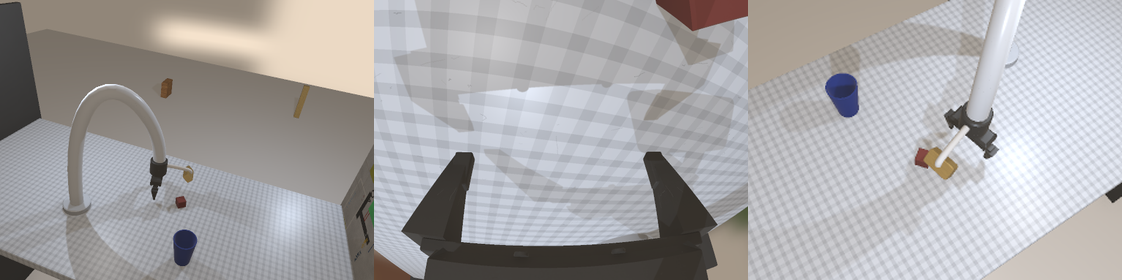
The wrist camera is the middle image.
* **the surface at [410, 208] z-depth:** 19 centimetres
* **point-to-point distance the surface at [472, 57]–the surface at [630, 182]:** 15 centimetres
* **the surface at [630, 182] range from camera:** 19 centimetres
* **which nearer the surface at [472, 57] vs the surface at [514, 202]:** The surface at [472, 57]
* **far object the surface at [610, 183] vs the surface at [666, 86]:** The surface at [610, 183]
* **measured depth of the surface at [517, 61]:** 10 centimetres
* **the surface at [610, 183]–the surface at [666, 86] distance:** 9 centimetres
